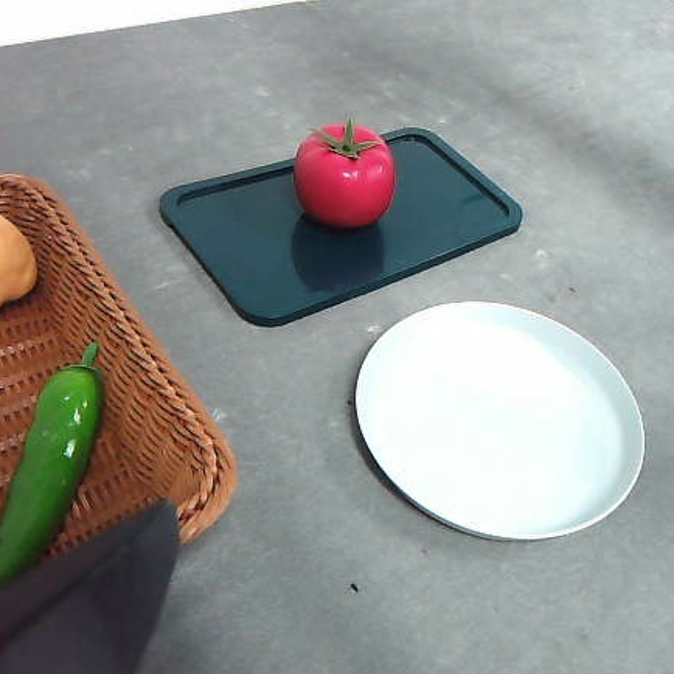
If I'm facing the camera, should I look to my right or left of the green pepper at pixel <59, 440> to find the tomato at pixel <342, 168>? left
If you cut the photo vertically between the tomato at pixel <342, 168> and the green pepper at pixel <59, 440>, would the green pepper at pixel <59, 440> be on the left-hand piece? yes
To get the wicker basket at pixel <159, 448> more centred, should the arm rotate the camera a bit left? yes
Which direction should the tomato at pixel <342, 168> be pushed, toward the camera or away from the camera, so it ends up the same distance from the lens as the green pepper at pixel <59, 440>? toward the camera
